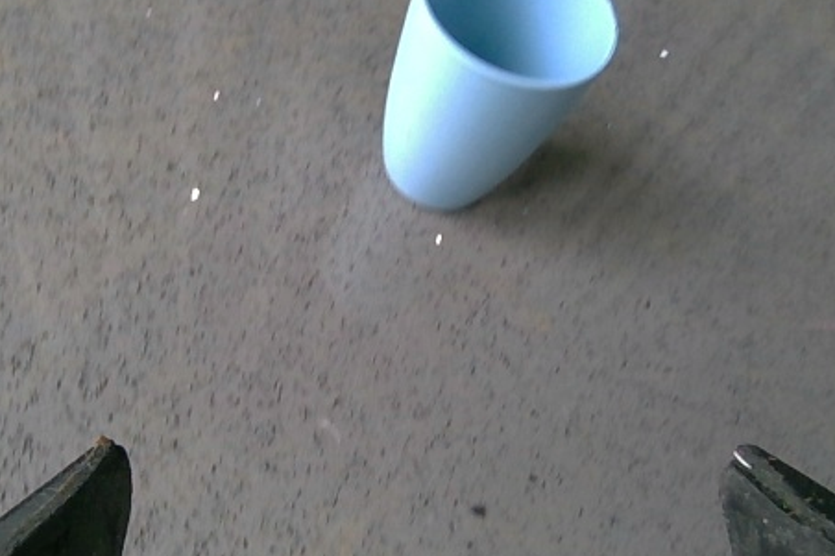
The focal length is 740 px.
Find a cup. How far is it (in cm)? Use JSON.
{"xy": [510, 32], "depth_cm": 31.4}
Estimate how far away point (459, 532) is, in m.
0.284
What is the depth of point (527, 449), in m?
0.305
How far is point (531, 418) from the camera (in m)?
0.312
